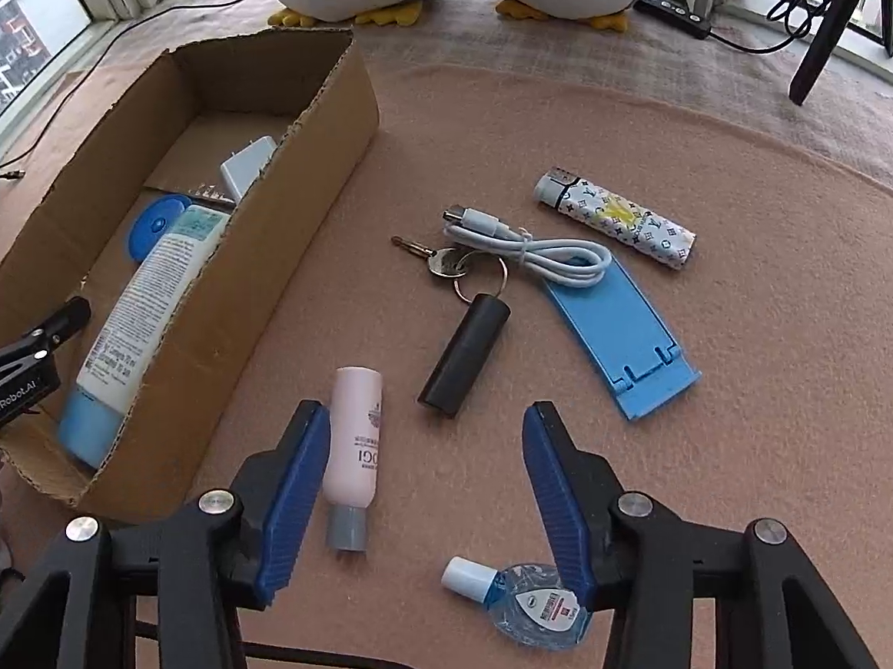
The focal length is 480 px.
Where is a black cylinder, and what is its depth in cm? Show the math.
Pixel: (465, 356)
Edge pixels: (435, 408), (497, 298)
Size in the image = sqrt((497 - 435)^2 + (408 - 298)^2) = 126 px
Physical size: about 5.1 cm
Depth = focal length * physical size / size in the image = 480 * 5.1 / 126 = 19.4 cm
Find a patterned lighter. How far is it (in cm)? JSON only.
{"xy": [615, 217], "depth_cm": 20.7}
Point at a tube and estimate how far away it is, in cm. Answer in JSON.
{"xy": [146, 309], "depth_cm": 19.3}
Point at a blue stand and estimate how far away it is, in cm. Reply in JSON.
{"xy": [622, 340], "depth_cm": 18.4}
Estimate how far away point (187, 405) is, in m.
0.168
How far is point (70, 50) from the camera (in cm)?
47.4
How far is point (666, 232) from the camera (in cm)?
19.9
